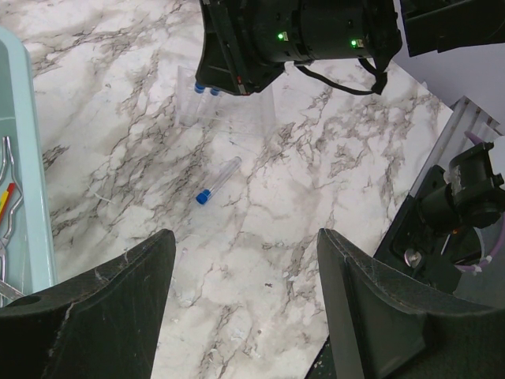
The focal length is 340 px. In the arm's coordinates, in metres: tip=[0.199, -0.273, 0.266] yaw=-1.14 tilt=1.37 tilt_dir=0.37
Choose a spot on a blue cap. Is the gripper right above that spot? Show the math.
Blue cap: at (203, 197)
Going straight down, the gripper lands at: (184, 317)
Gap right in the picture ≈ 0.009 m
Gap up in the picture ≈ 0.139 m
Picture right, in the arm's axes = (cos(yaw), sin(yaw)) = (cos(-1.14), sin(-1.14)) = (0.418, -0.909)
Picture up, in the arm's axes = (-sin(yaw), cos(yaw)) = (0.909, 0.418)
Move = gap right × picture right + gap up × picture up = 0.009 × (0.418, -0.909) + 0.139 × (0.909, 0.418) = (0.130, 0.050) m
Goal = tip + move = (0.199, -0.273) + (0.130, 0.050) = (0.329, -0.223) m
Distance to move = √(0.130² + 0.050²) = 0.139 m
Lined up (within 0.02 m)? 0.139 ≥ 0.02, so no
